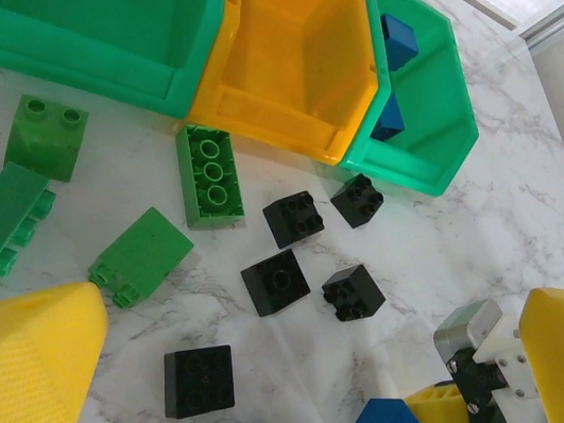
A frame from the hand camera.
[INFO] the blue lego near [385, 416] side relative to gripper (left/right): right
[INFO] tool tip to the green lego near [47, 132] along axis (m): 0.121
[INFO] forward distance from the jaw tips along the tool axis to the blue lego near [385, 416] (m): 0.086
[INFO] the long green brick near [18, 200] from gripper fingertips (m): 0.164
[INFO] the orange-yellow bin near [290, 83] lateral side relative to the gripper: left
